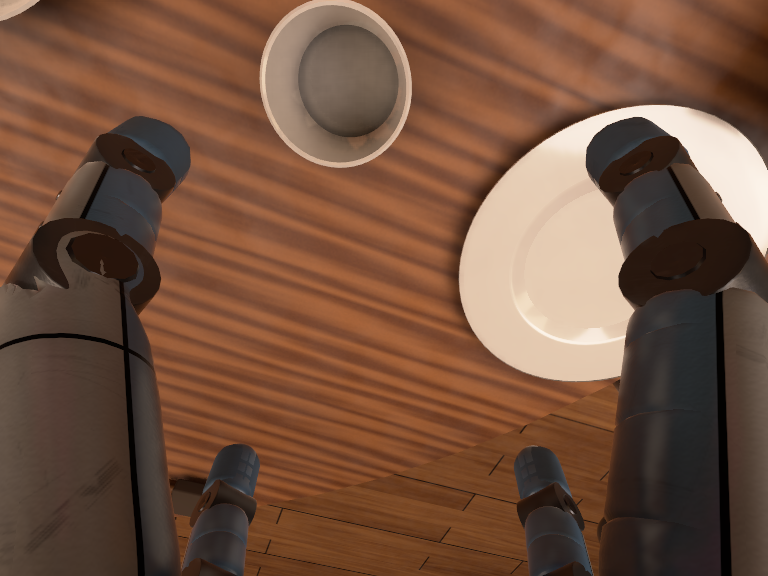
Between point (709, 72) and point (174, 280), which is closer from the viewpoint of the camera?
point (709, 72)

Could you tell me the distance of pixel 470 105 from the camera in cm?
30.4

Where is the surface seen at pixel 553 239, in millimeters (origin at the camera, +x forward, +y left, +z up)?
(350, -147, 42)

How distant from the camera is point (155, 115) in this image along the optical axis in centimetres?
31.1

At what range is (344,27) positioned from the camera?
0.274m

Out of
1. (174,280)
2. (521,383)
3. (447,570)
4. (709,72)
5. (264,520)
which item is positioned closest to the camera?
(709,72)

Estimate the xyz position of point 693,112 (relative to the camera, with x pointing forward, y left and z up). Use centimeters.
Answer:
(29.2, -22.3, 12.7)

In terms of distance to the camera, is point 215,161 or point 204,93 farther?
point 215,161

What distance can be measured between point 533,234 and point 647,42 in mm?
152

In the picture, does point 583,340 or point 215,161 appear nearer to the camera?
point 215,161

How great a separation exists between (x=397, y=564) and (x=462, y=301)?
2129mm

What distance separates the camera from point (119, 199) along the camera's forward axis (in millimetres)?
73

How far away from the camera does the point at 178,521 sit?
1.859 meters

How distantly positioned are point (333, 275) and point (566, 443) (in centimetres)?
154.5

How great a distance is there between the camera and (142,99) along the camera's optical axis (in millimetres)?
306

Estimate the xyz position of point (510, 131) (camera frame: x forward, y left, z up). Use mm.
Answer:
(313, -98, 121)

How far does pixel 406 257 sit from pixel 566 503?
252 mm

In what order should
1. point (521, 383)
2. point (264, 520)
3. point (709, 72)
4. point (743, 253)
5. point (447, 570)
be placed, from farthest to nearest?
point (447, 570), point (264, 520), point (521, 383), point (709, 72), point (743, 253)

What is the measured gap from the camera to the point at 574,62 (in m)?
0.290

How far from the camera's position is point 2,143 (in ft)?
1.058

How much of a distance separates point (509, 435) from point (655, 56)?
4.899ft

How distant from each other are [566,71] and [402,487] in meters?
1.743

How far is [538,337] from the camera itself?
39.1cm
